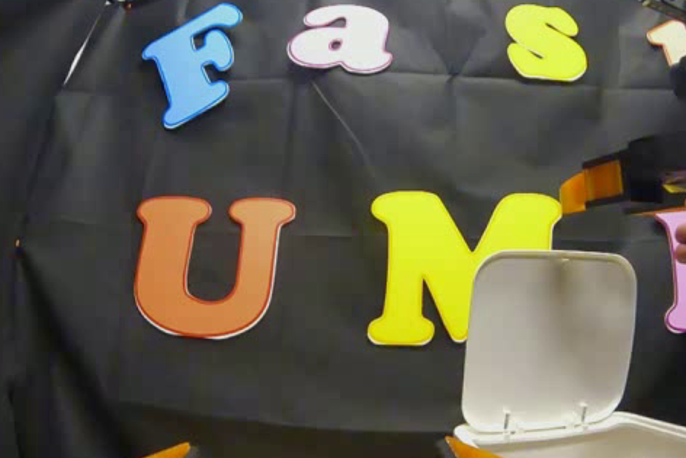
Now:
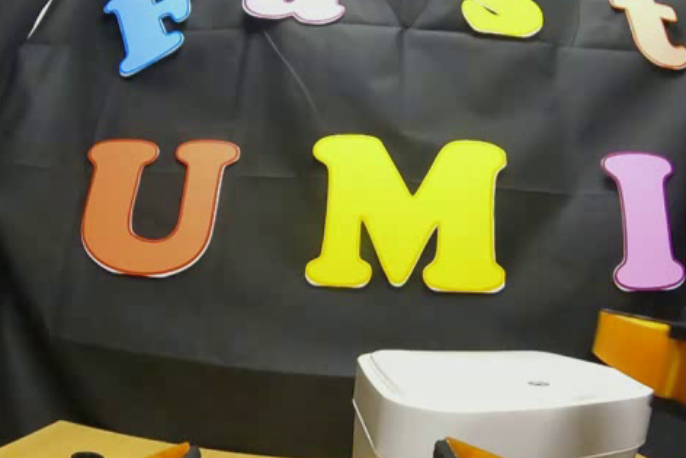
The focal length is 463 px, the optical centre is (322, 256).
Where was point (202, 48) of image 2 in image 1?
[249, 99]
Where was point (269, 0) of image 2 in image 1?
[314, 48]
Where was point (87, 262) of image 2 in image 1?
[142, 323]
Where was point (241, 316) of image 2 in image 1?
[306, 377]
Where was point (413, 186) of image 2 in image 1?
[472, 242]
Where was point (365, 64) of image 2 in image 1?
[417, 115]
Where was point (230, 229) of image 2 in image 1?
[289, 289]
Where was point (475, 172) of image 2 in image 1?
[533, 225]
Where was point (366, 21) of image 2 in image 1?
[415, 68]
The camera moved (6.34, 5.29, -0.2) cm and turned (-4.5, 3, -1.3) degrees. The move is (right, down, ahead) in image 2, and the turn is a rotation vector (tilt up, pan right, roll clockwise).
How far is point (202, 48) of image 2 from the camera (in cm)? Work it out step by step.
Same point in image 1: (249, 99)
Lens distortion: too large to triangulate
Depth ≈ 85.5 cm
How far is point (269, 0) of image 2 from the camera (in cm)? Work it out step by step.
Same point in image 1: (314, 48)
Lens distortion: too large to triangulate
Depth ≈ 86.3 cm
